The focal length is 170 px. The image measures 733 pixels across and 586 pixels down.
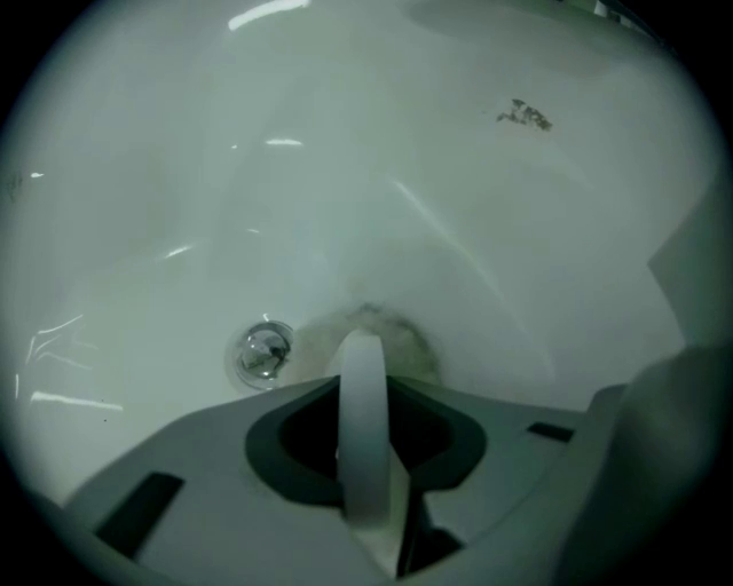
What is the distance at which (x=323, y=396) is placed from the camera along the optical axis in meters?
0.074

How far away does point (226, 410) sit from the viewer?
48 mm

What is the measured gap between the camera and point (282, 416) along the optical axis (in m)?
0.051

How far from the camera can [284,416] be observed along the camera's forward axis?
5.2cm

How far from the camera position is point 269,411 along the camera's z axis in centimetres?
5.2

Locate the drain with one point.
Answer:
[265,350]

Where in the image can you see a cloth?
[410,353]

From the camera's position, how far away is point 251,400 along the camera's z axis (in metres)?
0.058
